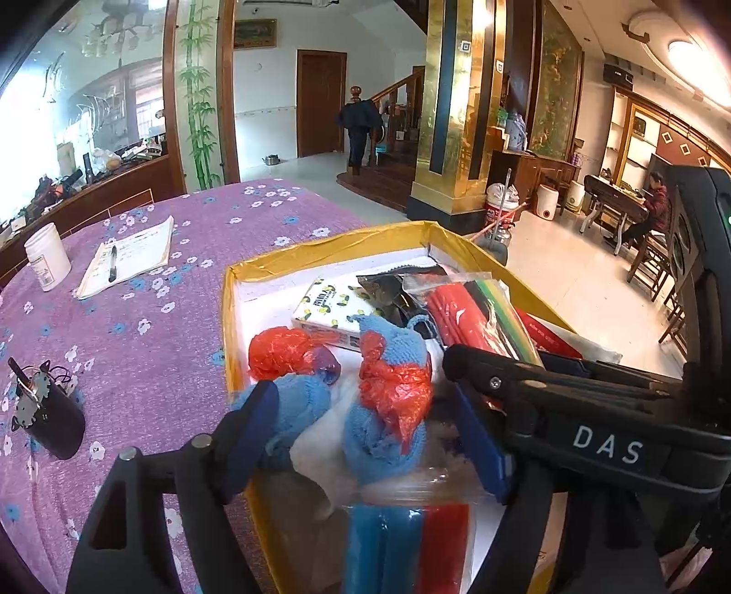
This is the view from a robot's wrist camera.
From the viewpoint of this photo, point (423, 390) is 10.8 cm away.
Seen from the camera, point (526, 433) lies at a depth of 6.4 cm.
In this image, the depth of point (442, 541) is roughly 8.0 cm.
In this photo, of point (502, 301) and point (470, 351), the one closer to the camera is point (470, 351).
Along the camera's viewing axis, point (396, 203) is 241.0 cm out.
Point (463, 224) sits 205.3 cm from the camera.
